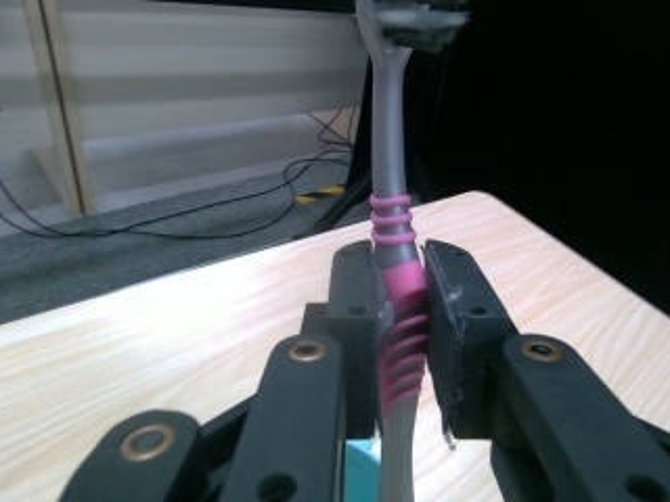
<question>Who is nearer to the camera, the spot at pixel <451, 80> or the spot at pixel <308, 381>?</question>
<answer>spot at pixel <308, 381></answer>
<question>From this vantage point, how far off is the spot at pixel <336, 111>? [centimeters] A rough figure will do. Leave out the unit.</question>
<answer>206</answer>
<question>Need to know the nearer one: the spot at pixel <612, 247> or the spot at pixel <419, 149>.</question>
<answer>spot at pixel <612, 247></answer>
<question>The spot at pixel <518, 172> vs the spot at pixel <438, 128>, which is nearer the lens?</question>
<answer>spot at pixel <518, 172></answer>
